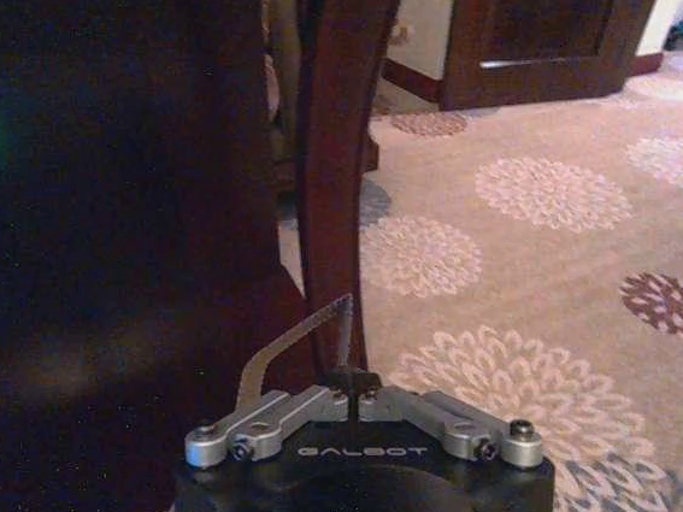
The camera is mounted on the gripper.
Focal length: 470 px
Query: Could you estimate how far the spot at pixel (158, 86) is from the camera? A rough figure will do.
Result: 694 mm
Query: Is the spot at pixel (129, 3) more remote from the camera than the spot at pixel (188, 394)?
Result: no
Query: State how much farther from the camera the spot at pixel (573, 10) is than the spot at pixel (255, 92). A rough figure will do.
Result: 1099 mm
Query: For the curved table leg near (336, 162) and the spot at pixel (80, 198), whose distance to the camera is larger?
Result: the spot at pixel (80, 198)
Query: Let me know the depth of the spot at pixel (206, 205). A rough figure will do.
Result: 826 mm
